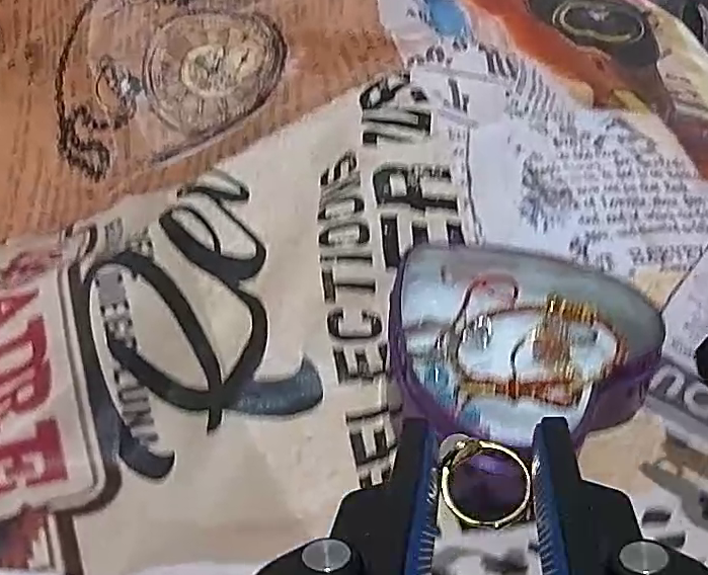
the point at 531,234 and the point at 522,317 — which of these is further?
the point at 531,234

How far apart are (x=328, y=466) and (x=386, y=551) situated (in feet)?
0.42

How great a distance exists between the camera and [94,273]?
260mm

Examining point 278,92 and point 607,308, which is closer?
point 607,308

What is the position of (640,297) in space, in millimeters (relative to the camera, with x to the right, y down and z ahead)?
(106, 4, 214)

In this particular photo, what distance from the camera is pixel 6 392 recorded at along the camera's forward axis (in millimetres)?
224

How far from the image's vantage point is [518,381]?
191 mm

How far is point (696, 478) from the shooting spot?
0.610ft

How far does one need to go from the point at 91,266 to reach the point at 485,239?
183 mm

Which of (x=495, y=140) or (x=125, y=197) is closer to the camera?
(x=495, y=140)

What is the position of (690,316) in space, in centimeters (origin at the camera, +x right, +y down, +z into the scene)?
(14.7, 1.3, 24.6)

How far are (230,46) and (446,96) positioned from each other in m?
0.23

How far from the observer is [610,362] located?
0.19 metres

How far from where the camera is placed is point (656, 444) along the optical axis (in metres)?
0.20

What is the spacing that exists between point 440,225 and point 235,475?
14.8 centimetres

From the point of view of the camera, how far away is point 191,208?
0.31m

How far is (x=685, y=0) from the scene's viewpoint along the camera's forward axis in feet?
4.46

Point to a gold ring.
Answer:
(482, 487)
